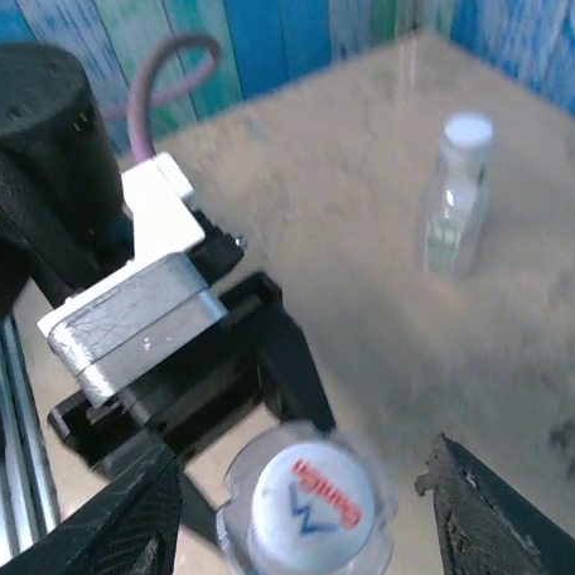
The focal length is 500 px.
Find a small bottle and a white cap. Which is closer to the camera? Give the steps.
Small bottle: pixel (455, 198), depth ≈ 42.0 cm
White cap: pixel (313, 494), depth ≈ 12.4 cm
Compare the depths: 12.4 < 42.0
Closer: white cap
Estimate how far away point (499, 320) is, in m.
0.467
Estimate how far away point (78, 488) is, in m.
0.420
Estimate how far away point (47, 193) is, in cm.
17.8
